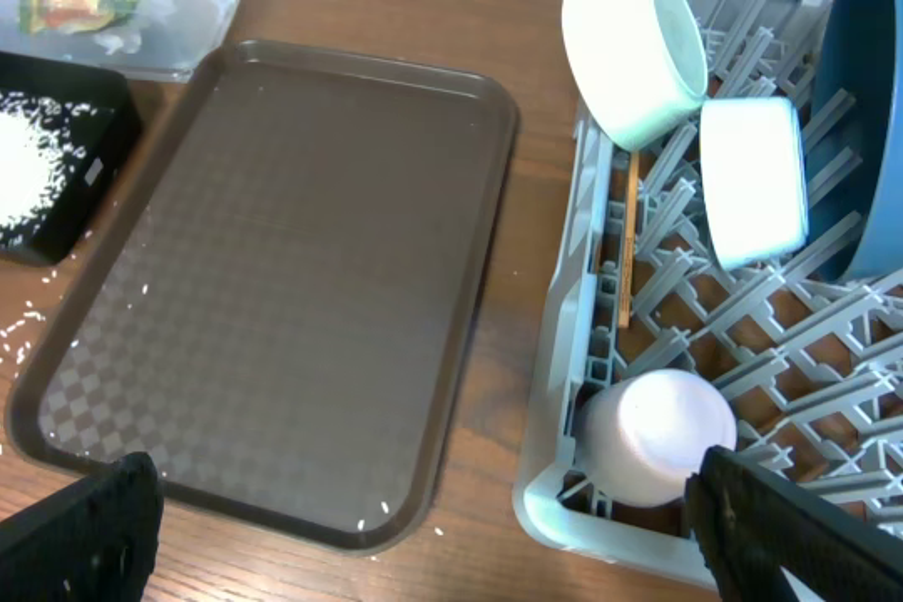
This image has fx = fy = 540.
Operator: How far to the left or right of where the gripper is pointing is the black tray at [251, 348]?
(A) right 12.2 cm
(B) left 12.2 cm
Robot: (B)
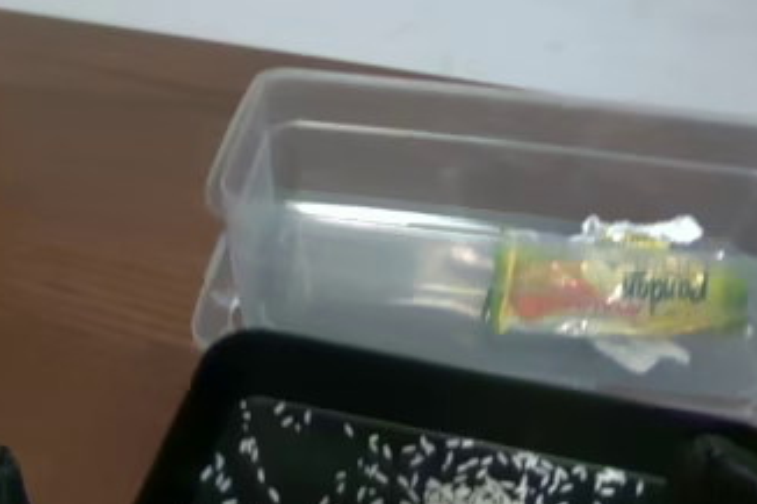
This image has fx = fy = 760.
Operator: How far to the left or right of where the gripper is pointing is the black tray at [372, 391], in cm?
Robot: right 1.4 cm
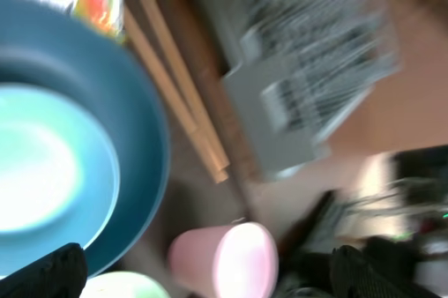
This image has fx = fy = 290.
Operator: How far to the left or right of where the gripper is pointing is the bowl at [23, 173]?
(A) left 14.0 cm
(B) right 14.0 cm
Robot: (A)
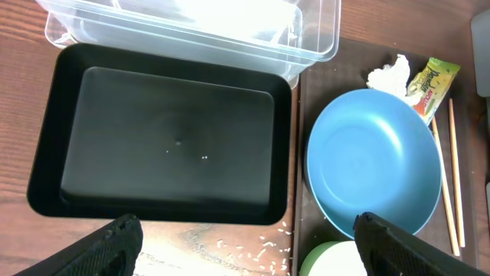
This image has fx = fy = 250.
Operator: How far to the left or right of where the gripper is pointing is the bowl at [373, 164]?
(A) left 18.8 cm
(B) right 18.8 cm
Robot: (B)
